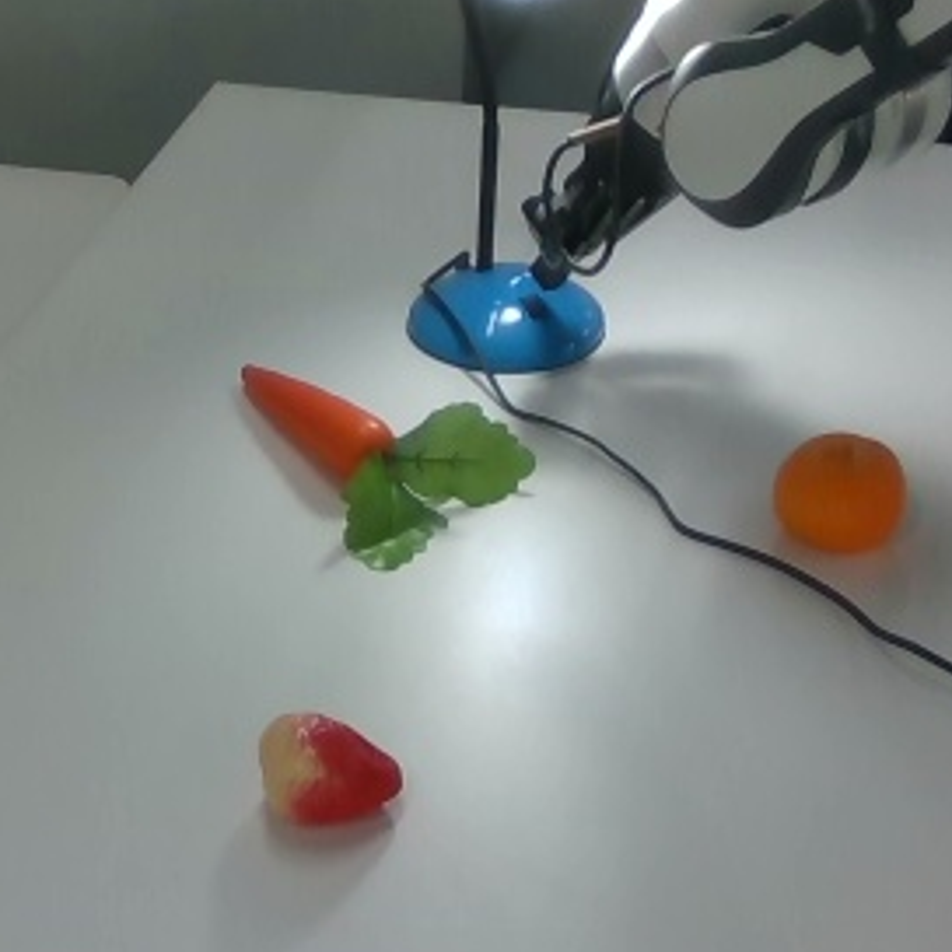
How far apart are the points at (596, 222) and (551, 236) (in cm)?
3.4
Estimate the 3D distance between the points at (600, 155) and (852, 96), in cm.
26.4
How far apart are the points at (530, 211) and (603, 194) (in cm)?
4.7
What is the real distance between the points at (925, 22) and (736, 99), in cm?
11.0
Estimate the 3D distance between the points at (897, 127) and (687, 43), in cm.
13.8
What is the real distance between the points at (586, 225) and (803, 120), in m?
0.306
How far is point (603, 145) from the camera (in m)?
1.324
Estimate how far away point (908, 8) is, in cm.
104.1
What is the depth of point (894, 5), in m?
1.046
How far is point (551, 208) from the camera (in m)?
1.360
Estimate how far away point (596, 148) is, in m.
1.330
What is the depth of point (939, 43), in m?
1.039
